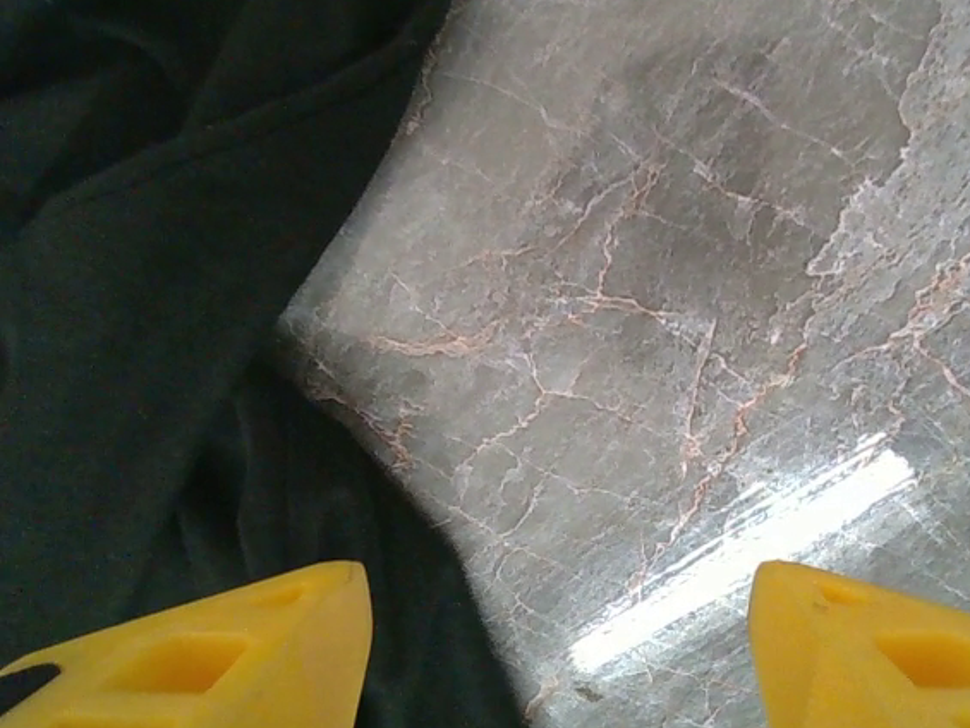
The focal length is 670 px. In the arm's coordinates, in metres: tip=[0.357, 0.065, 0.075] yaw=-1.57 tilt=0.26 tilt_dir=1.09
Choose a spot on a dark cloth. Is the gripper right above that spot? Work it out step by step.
Dark cloth: pixel (208, 86)
Going straight down, the gripper lands at: (620, 415)
Error right in the image ~ -0.071 m
Error up in the image ~ 0.067 m
Image right, in the arm's axes = (cos(yaw), sin(yaw)) = (cos(-1.57), sin(-1.57)) = (0.001, -1.000)
Image up, in the arm's axes = (-sin(yaw), cos(yaw)) = (1.000, 0.001)
Move = error right * image right + error up * image up = -0.071 * (0.001, -1.000) + 0.067 * (1.000, 0.001) = (0.067, 0.071) m
New position = tip + move = (0.357, 0.065) + (0.067, 0.071) = (0.424, 0.136) m
Length of the move = sqrt(0.067**2 + 0.071**2) = 0.098 m
Lined up (within 0.02 m)? 0.098 >= 0.02, so no
